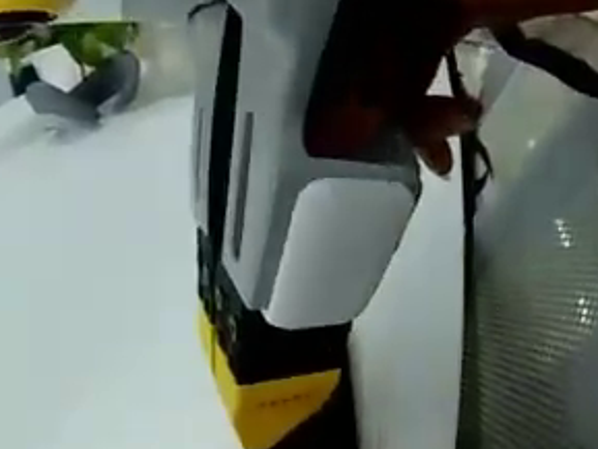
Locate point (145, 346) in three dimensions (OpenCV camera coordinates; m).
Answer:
(-0.070, 0.053, 0.185)

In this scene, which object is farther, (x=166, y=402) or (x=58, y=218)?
(x=58, y=218)

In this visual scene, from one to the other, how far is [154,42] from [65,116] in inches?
7.15

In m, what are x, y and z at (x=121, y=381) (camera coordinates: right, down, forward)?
(-0.077, 0.063, 0.168)

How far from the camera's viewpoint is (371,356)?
0.577ft

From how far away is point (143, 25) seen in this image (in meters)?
0.58

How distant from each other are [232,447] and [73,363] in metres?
0.09

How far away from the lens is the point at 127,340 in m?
0.19

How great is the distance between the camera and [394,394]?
158 mm

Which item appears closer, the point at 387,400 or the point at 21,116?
the point at 387,400

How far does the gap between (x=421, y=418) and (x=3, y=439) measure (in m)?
0.18

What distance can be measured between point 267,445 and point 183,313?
107 millimetres

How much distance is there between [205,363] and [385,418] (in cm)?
7.9

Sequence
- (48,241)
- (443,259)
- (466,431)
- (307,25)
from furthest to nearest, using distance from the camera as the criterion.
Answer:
(48,241) → (443,259) → (466,431) → (307,25)

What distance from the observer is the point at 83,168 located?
0.40 meters

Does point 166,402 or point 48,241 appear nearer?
point 166,402

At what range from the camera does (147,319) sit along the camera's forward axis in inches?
7.94

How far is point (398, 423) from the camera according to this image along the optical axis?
0.14 metres

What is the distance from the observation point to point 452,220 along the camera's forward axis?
0.905 ft

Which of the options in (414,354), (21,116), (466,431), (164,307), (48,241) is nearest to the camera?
(466,431)

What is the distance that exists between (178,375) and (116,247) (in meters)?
0.12

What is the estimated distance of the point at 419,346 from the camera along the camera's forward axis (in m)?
0.18

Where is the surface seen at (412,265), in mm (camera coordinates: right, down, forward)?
(61, 21, 232)
